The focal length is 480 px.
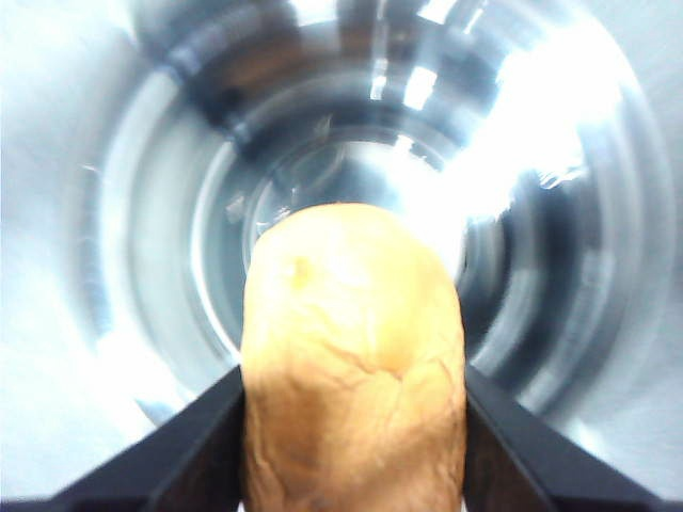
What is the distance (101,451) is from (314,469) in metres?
0.302

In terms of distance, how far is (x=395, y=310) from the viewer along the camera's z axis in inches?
3.52

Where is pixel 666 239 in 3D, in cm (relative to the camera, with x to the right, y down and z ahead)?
(20.3, -1.0, 31.2)

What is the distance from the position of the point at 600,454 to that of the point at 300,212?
0.965ft

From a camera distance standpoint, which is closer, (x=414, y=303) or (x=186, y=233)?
(x=414, y=303)

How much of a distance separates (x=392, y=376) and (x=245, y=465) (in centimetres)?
3.5

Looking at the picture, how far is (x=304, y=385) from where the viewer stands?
0.086 m

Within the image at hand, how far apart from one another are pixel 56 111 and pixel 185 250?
0.473 feet

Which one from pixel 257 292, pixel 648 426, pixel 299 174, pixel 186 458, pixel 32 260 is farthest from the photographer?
pixel 32 260

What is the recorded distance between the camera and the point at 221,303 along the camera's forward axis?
0.299 metres

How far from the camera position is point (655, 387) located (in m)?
0.309

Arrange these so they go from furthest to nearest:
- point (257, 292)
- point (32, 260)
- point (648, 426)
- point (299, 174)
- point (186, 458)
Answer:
point (32, 260) > point (648, 426) > point (299, 174) > point (257, 292) > point (186, 458)

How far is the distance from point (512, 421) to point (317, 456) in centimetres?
3.6

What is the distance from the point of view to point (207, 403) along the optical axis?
9.6 centimetres

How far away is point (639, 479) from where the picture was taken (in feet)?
1.006

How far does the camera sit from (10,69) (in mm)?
340

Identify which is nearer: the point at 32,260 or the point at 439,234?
the point at 439,234

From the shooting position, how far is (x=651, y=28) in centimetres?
31.9

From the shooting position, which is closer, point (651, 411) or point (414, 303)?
point (414, 303)

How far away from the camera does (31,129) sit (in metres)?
0.337

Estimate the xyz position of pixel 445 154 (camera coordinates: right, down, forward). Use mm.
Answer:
(58, -61, 295)

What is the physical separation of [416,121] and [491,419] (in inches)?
8.83

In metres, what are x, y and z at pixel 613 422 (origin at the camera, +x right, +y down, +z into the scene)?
(0.167, 0.107, 0.309)
